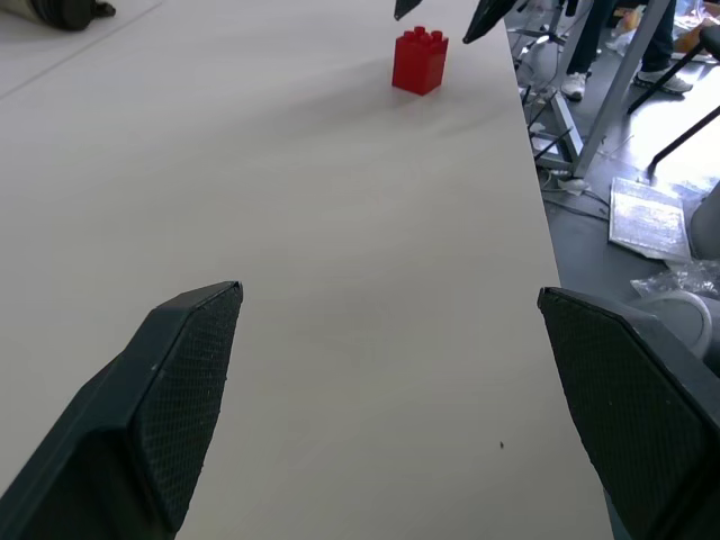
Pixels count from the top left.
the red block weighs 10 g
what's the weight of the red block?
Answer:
10 g
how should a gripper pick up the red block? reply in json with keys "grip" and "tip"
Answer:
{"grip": "close the fingers on two opposite flat sides", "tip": "squeeze gently and lift straight up, keeping clear of the other dark gripper tips next to it"}
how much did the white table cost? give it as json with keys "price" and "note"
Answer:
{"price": null, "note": "can't tell the price from a photo"}
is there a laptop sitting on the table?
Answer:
no, there's no laptop on the table.
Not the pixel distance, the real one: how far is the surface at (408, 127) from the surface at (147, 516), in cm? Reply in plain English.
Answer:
30.3 cm or so.
